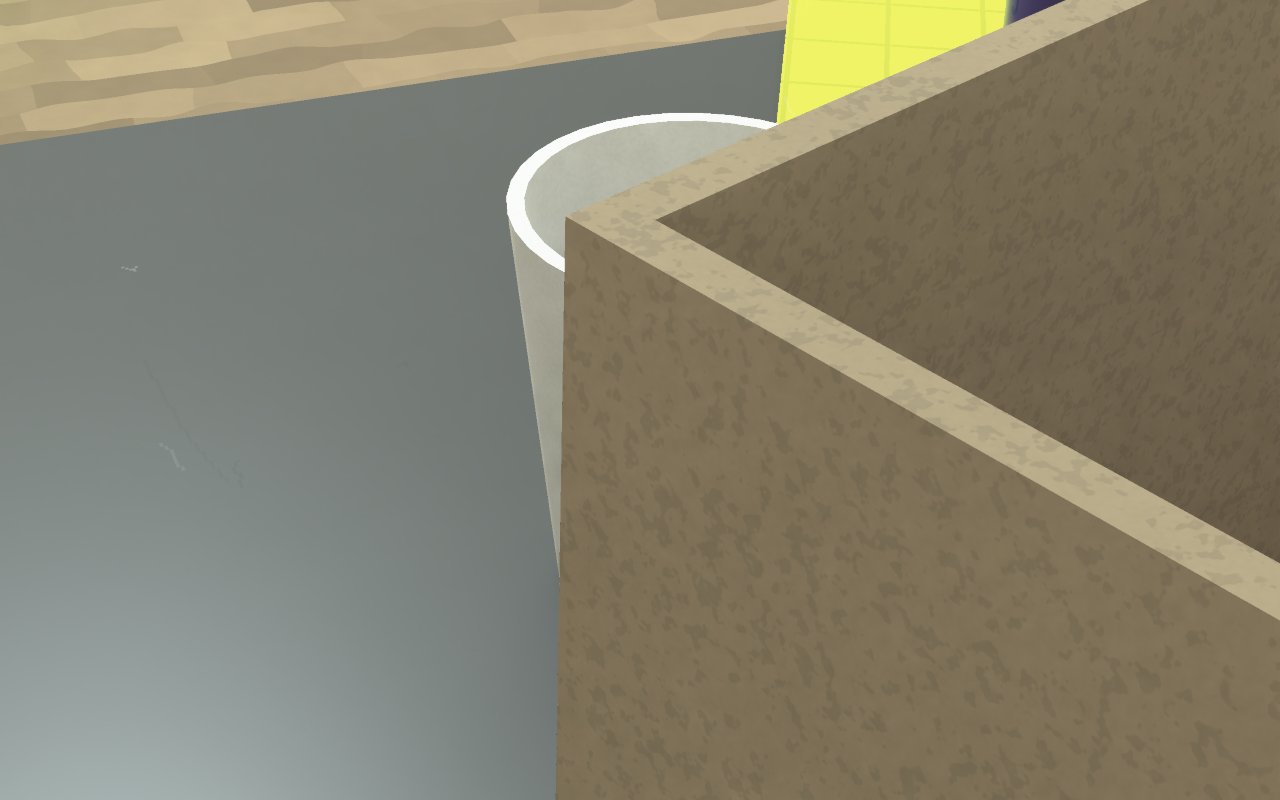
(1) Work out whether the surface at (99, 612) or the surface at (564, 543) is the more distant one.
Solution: the surface at (99, 612)
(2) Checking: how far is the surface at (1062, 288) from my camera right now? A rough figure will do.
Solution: 299 mm
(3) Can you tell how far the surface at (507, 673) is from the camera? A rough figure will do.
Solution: 449 mm
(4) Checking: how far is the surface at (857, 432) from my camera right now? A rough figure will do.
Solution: 220 mm
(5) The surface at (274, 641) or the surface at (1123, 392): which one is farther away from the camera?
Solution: the surface at (274, 641)
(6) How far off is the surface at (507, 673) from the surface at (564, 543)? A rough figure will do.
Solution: 191 mm
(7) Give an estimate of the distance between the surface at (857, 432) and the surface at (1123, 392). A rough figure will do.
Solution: 109 mm
